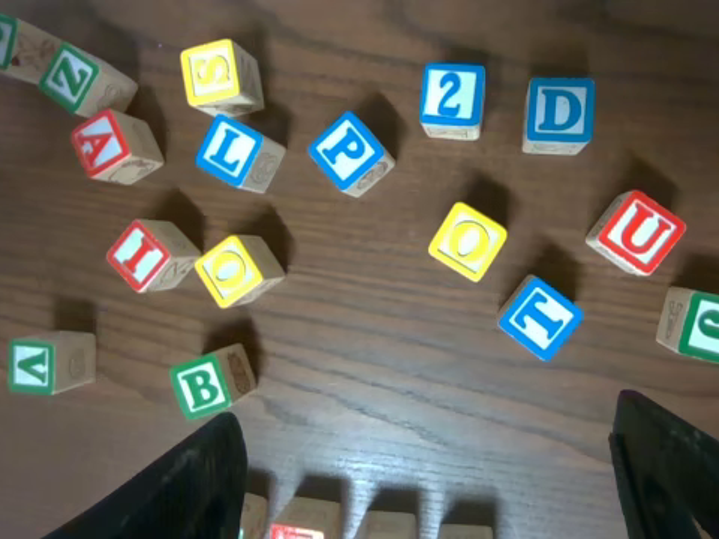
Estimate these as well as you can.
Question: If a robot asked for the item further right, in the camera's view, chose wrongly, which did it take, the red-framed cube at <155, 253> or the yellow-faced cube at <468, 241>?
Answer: the red-framed cube

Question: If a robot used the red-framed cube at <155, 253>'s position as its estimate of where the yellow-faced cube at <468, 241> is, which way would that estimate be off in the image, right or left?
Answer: left

